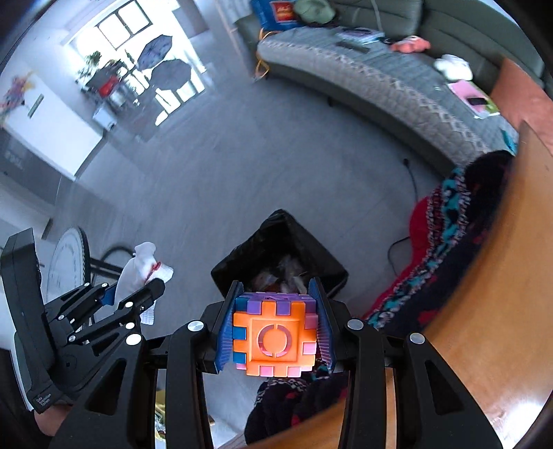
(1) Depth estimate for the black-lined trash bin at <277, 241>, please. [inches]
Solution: Approximately 30.4 inches.
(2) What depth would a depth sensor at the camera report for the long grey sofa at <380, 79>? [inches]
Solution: Approximately 23.2 inches.
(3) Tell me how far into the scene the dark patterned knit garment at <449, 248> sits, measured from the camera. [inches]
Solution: Approximately 13.9 inches.
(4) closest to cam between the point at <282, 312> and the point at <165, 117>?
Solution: The point at <282, 312>.
